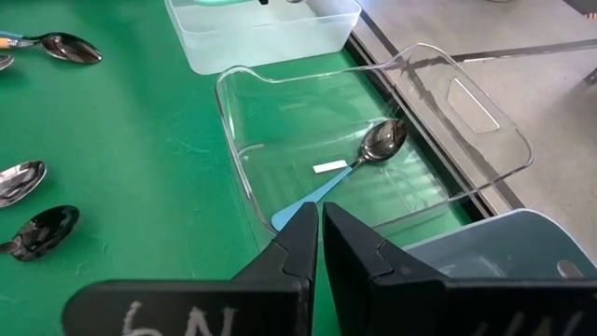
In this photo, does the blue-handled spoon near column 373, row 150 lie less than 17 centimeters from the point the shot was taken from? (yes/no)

No.

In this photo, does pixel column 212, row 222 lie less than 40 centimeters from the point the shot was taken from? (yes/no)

Yes.

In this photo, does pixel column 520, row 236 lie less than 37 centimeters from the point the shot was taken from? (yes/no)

Yes.

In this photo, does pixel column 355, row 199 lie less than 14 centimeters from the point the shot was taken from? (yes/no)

No.

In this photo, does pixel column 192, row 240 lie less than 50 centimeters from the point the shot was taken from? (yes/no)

Yes.

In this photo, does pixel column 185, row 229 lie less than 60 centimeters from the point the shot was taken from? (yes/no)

Yes.

